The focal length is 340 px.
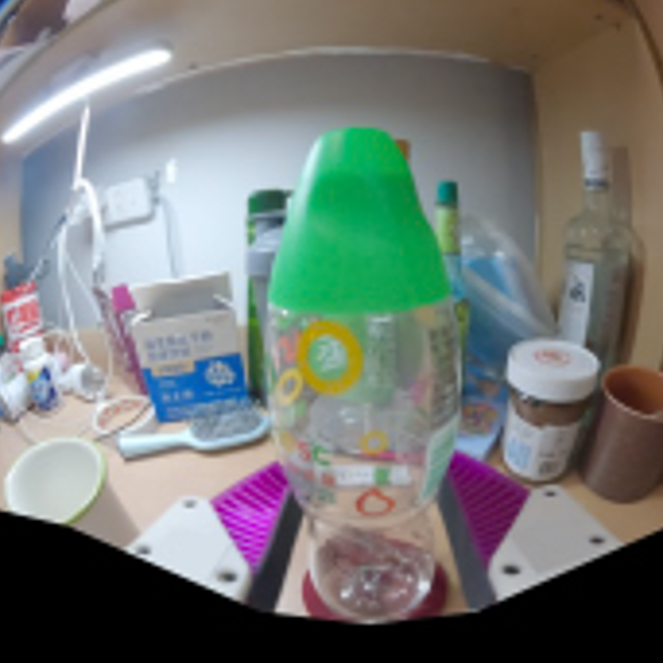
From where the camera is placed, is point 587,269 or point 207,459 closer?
point 587,269

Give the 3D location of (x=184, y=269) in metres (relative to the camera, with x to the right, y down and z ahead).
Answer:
(-0.270, -0.108, 0.568)

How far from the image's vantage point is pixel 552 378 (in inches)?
8.00

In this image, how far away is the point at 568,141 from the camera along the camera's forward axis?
0.995ft

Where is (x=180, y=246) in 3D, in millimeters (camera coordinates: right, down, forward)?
(-276, -149, 555)

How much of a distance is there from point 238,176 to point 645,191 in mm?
577

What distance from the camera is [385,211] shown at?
82mm

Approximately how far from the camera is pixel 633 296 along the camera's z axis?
0.797 ft

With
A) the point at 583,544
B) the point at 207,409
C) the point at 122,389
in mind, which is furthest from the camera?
the point at 122,389

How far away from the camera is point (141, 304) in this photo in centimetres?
33.7

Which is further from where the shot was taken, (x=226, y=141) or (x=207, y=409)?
(x=226, y=141)

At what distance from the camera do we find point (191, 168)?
1.678 feet

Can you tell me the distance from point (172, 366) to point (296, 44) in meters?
0.429

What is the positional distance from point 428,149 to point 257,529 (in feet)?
1.834

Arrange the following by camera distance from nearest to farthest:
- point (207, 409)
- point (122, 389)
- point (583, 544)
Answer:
point (583, 544), point (207, 409), point (122, 389)

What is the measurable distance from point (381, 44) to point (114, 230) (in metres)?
0.562

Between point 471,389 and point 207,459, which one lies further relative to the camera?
point 471,389

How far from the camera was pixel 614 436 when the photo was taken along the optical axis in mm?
177

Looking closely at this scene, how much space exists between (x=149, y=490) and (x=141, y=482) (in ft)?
0.053

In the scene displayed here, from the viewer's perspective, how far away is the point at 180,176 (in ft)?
1.690

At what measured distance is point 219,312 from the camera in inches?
13.84

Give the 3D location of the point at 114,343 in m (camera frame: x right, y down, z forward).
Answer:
(-0.305, 0.019, 0.400)

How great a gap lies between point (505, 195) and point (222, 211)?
48.8 centimetres
